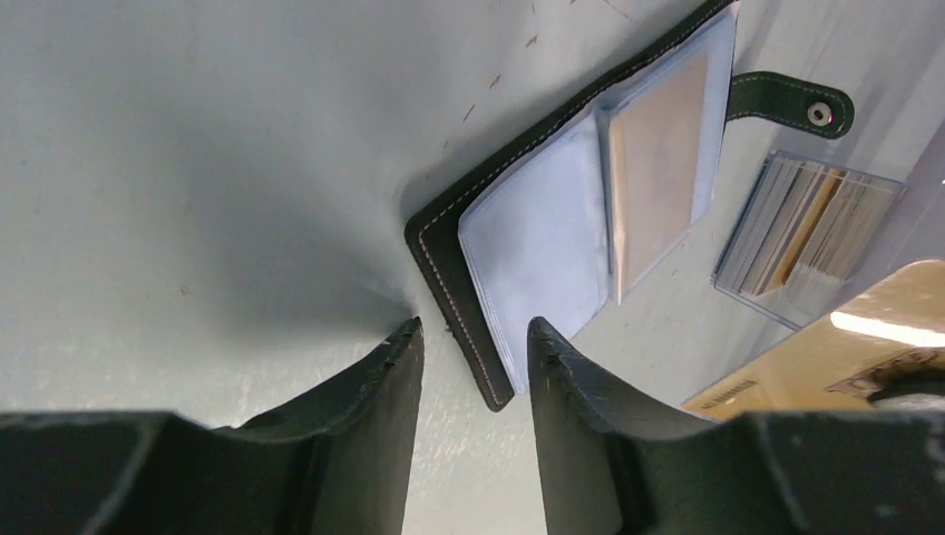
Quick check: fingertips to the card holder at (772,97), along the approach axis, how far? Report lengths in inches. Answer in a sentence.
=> Along the gripper's pointing direction, the card holder at (772,97) lies ahead of the fingertips by 4.0 in.
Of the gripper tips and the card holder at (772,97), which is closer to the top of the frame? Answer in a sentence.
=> The card holder at (772,97) is closer to the top edge than the gripper tips.
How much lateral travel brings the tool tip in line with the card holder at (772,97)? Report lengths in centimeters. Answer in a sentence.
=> The side offset from the fingertips to the card holder at (772,97) works out to 12.6 cm to the right.
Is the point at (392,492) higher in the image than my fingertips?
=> No.
